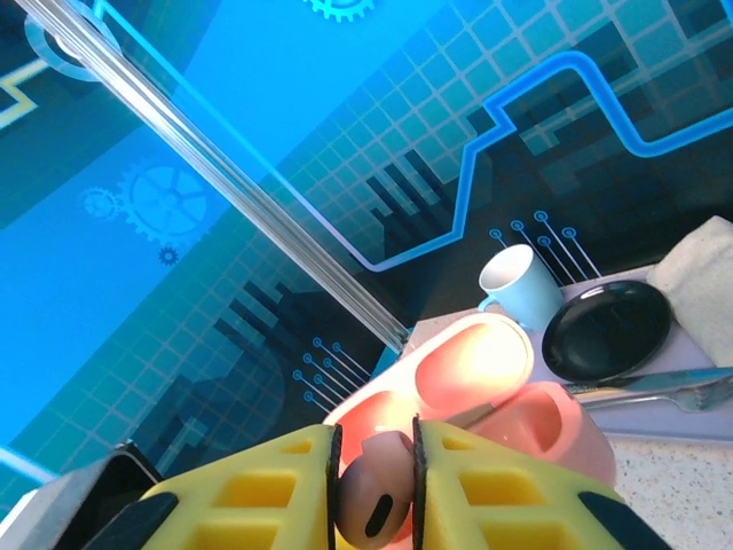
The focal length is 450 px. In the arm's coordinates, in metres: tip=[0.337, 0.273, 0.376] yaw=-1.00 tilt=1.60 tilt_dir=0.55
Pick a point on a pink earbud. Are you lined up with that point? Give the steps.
Pink earbud: at (375, 504)
Where the gripper would land if lowered straight down: (374, 446)
Gap right in the image ≈ -0.001 m
Gap up in the image ≈ -0.014 m
Image right, in the arm's axes = (cos(yaw), sin(yaw)) = (cos(-1.00), sin(-1.00)) = (0.540, -0.841)
Image up, in the arm's axes = (-sin(yaw), cos(yaw)) = (0.841, 0.540)
Move = gap right * image right + gap up * image up = -0.001 * (0.540, -0.841) + (-0.014) * (0.841, 0.540) = (-0.012, -0.007) m
New position = tip + move = (0.337, 0.273) + (-0.012, -0.007) = (0.325, 0.266) m
Distance to move = sqrt((-0.012)^2 + (-0.007)^2) = 0.014 m
Lined up (within 0.02 m)? 0.014 < 0.02, so yes
